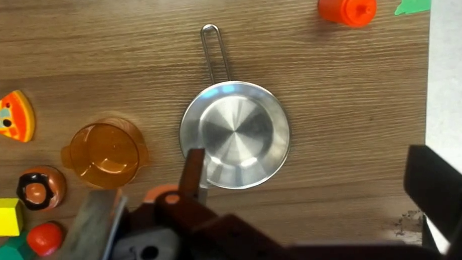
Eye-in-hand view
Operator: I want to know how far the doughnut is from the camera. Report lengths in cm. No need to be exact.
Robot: 47 centimeters
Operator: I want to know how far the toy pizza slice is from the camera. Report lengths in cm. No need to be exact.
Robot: 45 centimeters
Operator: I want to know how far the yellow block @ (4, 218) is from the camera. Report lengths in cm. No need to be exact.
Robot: 48 centimeters
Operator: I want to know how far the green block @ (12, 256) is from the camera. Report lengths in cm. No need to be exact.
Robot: 48 centimeters
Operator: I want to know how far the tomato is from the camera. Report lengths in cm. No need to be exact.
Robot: 48 centimeters
